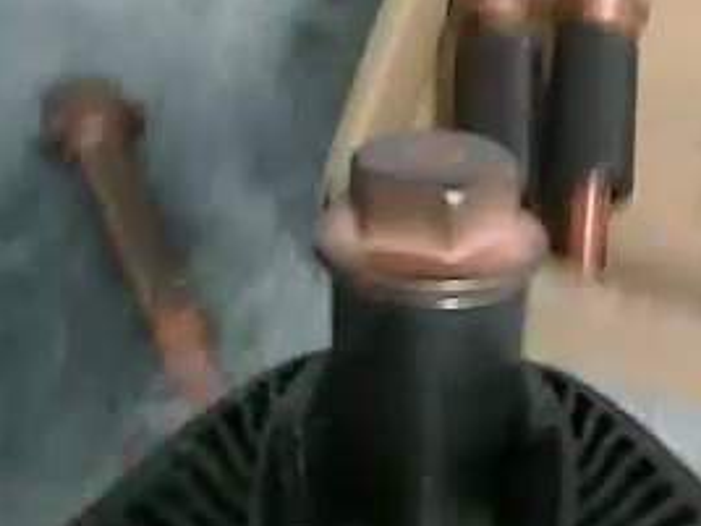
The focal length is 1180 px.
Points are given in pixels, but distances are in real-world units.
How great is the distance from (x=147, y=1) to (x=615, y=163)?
10.5 centimetres

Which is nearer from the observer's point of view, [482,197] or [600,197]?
[482,197]

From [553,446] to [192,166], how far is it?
0.464ft

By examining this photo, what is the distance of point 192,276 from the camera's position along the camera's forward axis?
22.7 cm

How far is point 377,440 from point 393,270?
0.059 ft

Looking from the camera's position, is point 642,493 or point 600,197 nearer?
point 642,493

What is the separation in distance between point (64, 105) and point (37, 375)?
0.164 feet

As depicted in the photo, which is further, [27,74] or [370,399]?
[27,74]

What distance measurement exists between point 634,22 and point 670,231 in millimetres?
44

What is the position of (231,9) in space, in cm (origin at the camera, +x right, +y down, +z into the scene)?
(-2.5, -5.4, 25.1)

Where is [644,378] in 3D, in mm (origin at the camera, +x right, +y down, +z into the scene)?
(52, 21, 207)

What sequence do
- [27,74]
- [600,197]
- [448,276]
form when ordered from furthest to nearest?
[27,74]
[600,197]
[448,276]

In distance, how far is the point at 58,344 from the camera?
22.2 cm

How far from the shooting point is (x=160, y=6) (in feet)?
0.822

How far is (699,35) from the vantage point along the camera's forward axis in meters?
0.248

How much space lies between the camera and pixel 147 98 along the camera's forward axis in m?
0.242

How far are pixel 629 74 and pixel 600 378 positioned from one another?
0.061m

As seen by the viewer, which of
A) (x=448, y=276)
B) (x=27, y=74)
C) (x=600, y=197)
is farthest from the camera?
(x=27, y=74)

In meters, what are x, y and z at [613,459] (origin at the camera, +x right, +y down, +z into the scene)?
(0.024, 0.018, 0.107)

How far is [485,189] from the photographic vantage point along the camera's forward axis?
9.8 cm

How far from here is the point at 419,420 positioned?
10.5cm

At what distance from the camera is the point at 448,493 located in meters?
0.110

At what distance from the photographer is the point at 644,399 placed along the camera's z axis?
0.711 ft
